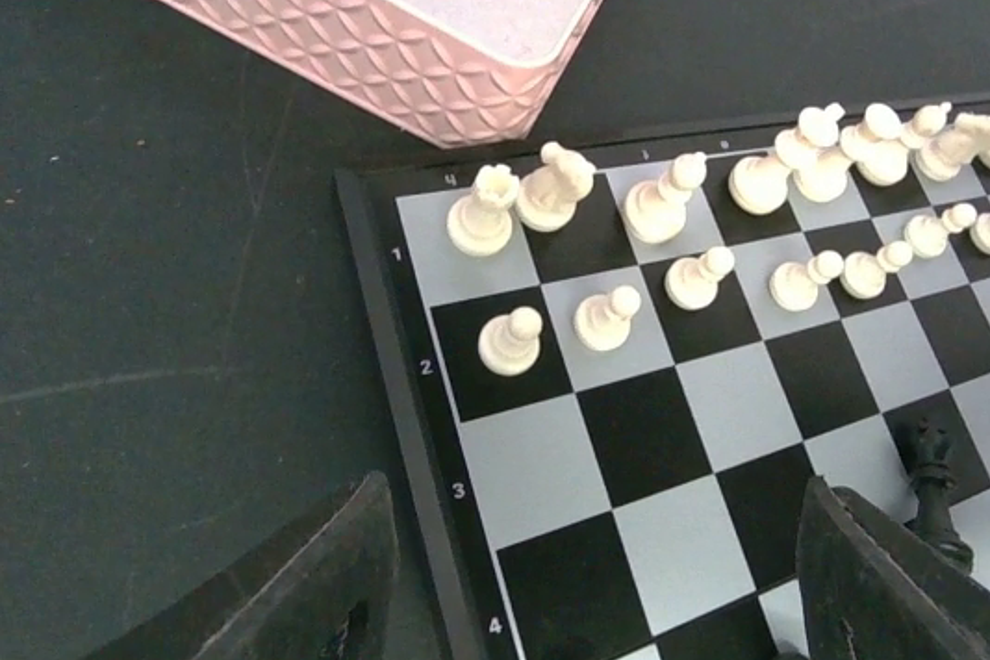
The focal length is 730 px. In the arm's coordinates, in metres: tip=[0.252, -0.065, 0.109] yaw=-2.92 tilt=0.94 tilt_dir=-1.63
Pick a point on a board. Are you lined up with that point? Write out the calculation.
Board: pixel (607, 499)
Where the gripper would land if lowered vertically: (471, 565)
Offset right in the picture ≈ 0.034 m
Offset up in the picture ≈ 0.017 m
Picture right, in the arm's axes = (cos(yaw), sin(yaw)) = (cos(-2.92), sin(-2.92)) = (-0.976, -0.220)
Picture up, in the arm's axes = (-sin(yaw), cos(yaw)) = (0.220, -0.976)
Move = offset right × picture right + offset up × picture up = 0.034 × (-0.976, -0.220) + 0.017 × (0.220, -0.976) = (-0.029, -0.024) m
Goal = tip + move = (0.252, -0.065) + (-0.029, -0.024) = (0.223, -0.089) m
Distance to move = √((-0.029)² + (-0.024)²) = 0.038 m
Lined up (within 0.02 m)? 0.038 ≥ 0.02, so no
